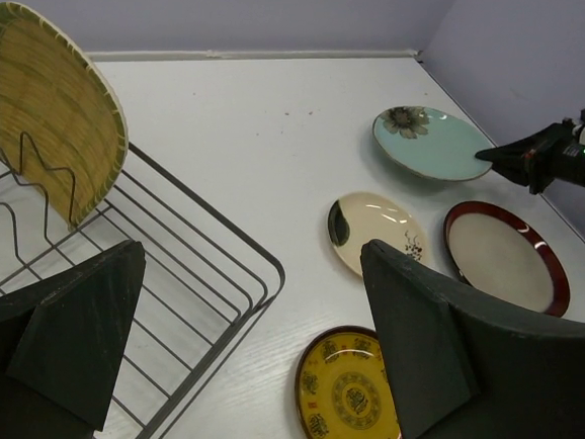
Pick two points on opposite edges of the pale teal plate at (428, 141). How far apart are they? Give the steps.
Physical size: about 19.6 cm
Edge pixels: (374, 121), (490, 167)
Apparent size = sqrt((490 - 374)^2 + (167 - 121)^2) = 125 px
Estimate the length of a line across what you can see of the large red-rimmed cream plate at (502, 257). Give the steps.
Physical size: about 19.9 cm
Edge pixels: (443, 226), (568, 285)
Apparent size = sqrt((568 - 443)^2 + (285 - 226)^2) = 138 px
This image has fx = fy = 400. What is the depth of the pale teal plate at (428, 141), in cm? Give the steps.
Distance from the camera = focal length * physical size / apparent size = 400 * 19.6 / 125 = 62.7 cm
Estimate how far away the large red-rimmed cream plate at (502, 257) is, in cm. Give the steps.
Distance from the camera = focal length * physical size / apparent size = 400 * 19.9 / 138 = 57.7 cm
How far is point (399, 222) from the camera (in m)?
0.57
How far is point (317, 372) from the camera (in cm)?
41.1
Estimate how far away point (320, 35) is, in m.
0.81
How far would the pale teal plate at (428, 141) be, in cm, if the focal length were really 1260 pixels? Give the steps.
Distance from the camera = focal length * physical size / apparent size = 1260 * 19.6 / 125 = 197.6 cm
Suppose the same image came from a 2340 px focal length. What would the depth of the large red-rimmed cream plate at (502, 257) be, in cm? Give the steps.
Distance from the camera = focal length * physical size / apparent size = 2340 * 19.9 / 138 = 337.4 cm
